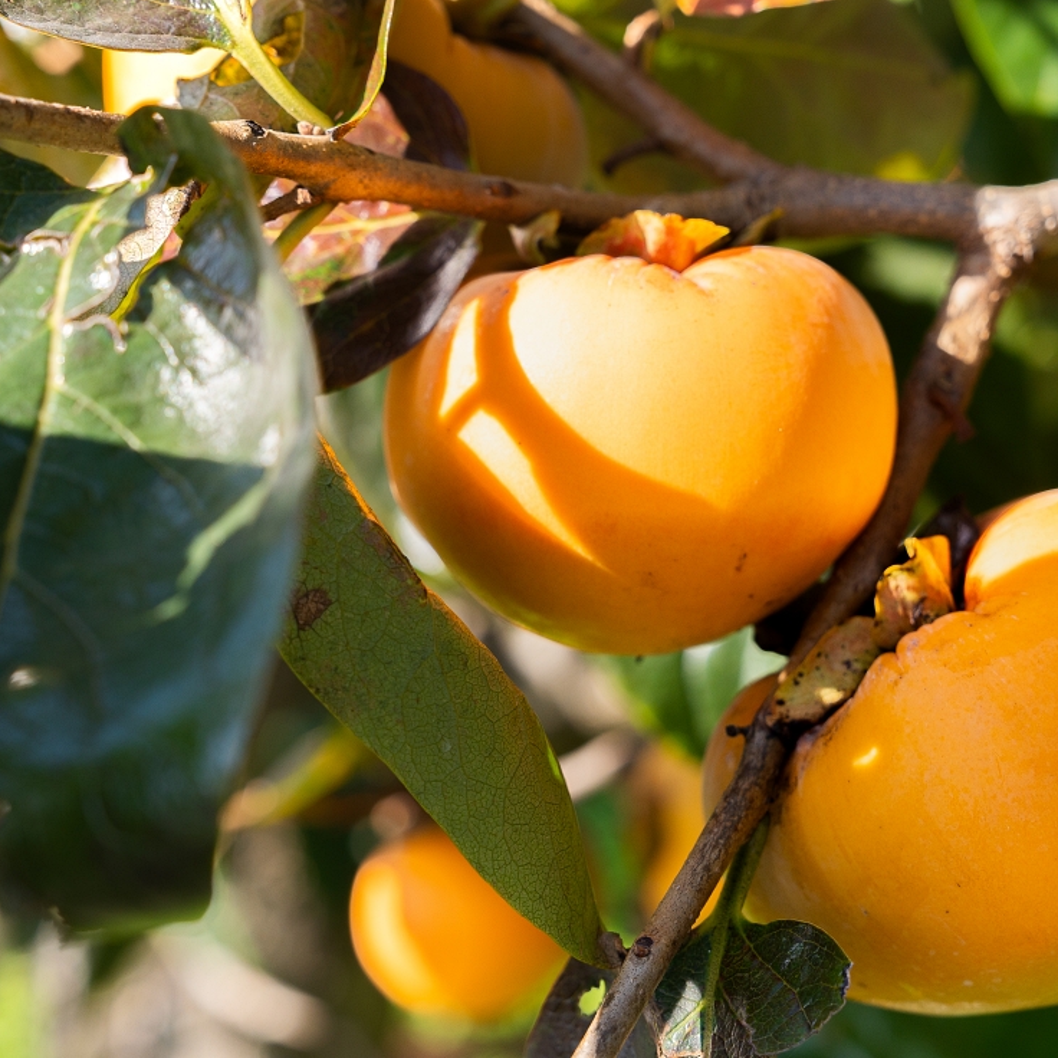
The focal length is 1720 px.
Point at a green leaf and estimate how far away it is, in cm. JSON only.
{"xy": [439, 712], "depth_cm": 22.0}
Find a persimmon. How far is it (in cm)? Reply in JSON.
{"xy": [1029, 771], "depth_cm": 21.3}
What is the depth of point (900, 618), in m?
0.236
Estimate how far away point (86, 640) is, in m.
0.170
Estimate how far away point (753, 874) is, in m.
0.232
